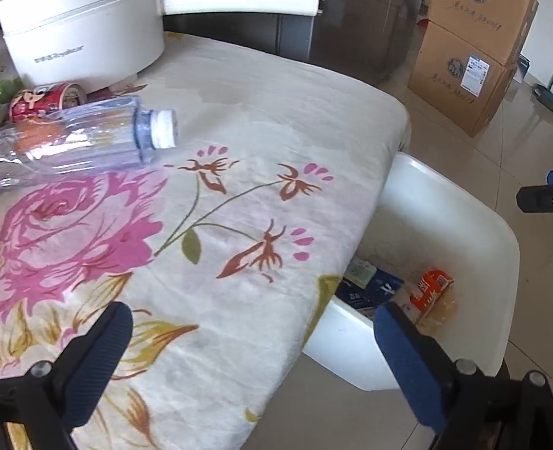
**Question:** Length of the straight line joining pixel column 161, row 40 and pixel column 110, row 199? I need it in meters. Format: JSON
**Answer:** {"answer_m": 0.260}

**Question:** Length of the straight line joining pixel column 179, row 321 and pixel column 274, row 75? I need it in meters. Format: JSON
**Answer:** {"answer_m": 0.300}

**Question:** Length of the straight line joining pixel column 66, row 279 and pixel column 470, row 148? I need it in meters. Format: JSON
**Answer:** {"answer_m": 1.088}

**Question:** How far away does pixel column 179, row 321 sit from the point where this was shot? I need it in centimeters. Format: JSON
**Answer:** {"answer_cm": 16.1}

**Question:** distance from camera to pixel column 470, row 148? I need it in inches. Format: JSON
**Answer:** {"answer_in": 33.0}

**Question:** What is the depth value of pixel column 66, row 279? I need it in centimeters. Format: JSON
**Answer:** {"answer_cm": 16.5}

